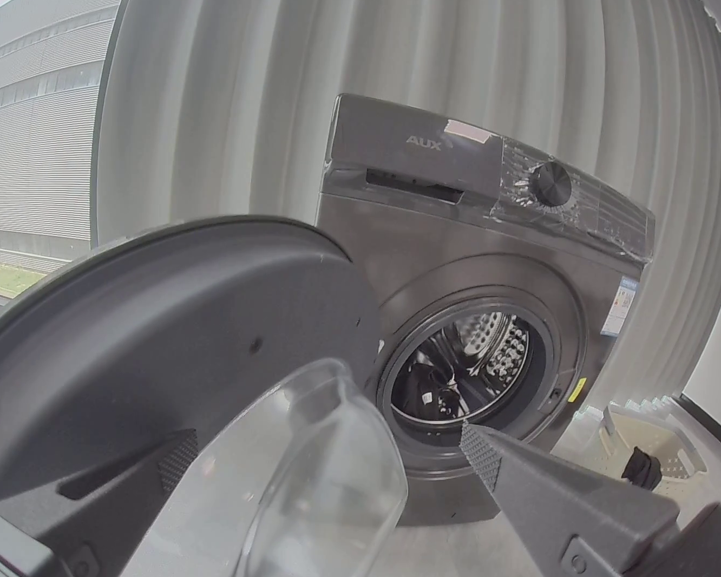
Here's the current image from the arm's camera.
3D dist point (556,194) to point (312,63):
24.8 inches
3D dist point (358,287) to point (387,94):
27.1 inches
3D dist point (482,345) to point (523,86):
31.3 inches
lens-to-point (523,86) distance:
27.4 inches
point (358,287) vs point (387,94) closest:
point (358,287)
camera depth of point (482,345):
30.3 inches
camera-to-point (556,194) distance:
12.8 inches
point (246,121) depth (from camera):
23.3 inches
